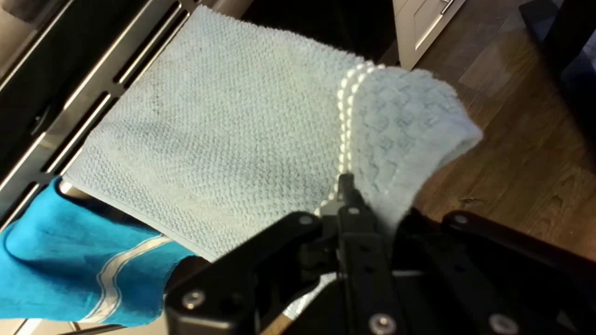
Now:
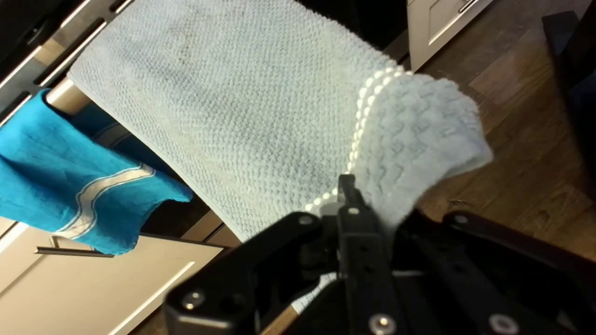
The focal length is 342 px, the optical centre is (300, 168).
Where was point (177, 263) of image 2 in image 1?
hidden
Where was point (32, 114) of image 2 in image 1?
[46, 208]
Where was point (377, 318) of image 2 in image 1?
on the gripper
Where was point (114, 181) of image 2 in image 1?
[135, 253]
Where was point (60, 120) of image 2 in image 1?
[77, 208]
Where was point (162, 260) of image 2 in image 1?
hidden
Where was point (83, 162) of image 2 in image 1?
[103, 243]
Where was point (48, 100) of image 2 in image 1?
[62, 190]
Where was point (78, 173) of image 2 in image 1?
[98, 254]
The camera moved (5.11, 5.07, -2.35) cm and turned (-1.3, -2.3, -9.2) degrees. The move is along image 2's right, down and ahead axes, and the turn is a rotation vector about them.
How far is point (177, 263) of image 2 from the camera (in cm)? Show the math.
Same point in image 1: hidden, so can't triangulate
Depth by eye ≈ 90.9 cm
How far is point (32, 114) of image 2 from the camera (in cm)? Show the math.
Same point in image 1: (46, 208)
Lens distortion: small
With the camera's turn undone = (46, 208) rotated by (1.3, 2.3, 9.2) degrees = (65, 160)
Parallax in y = 160 − 114 = 46 px
Pixels from centre = 160 − 168 = -8 px
Depth = (focal length × move down − pixels from centre × move ahead) / parallax = (342 × 5.07 − (-8) × (-2.35)) / 46 = (1733.94 − 18.8) / 46 = 1715.14 / 46 = 37.3 cm
